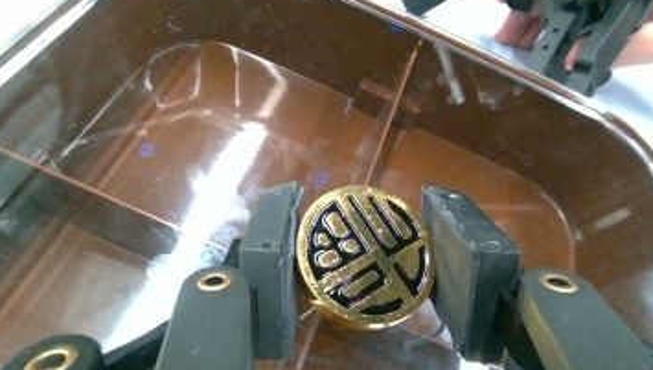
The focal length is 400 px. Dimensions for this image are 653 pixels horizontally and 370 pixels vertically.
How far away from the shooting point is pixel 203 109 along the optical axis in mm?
202

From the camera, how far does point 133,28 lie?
183 millimetres

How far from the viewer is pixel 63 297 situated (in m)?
0.149

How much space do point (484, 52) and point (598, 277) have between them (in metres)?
0.118

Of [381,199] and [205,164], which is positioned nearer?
[381,199]

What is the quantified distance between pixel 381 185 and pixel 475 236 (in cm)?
12.7

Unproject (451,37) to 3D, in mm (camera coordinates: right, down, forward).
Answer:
(57, -66, 182)

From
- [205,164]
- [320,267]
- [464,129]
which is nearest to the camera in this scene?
[320,267]

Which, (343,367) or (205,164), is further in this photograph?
(205,164)

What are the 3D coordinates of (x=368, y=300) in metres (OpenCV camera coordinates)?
(0.009, 0.025, 0.085)

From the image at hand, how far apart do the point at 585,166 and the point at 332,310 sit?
17.4 cm

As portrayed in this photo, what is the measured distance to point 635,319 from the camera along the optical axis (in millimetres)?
158

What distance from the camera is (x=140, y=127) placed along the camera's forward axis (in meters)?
0.189

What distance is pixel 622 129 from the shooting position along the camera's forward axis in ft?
0.585

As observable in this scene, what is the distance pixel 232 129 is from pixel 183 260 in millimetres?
72

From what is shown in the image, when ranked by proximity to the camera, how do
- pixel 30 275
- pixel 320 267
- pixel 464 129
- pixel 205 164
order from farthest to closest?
pixel 464 129 → pixel 205 164 → pixel 30 275 → pixel 320 267

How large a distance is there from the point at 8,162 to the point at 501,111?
0.675 ft

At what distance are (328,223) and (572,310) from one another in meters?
0.049

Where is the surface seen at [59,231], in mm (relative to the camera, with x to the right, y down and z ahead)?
(-107, 18, 158)

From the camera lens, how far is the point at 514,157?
0.219m

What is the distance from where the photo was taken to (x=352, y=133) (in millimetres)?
215

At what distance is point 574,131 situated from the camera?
19.1 centimetres

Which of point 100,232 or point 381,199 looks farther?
point 100,232
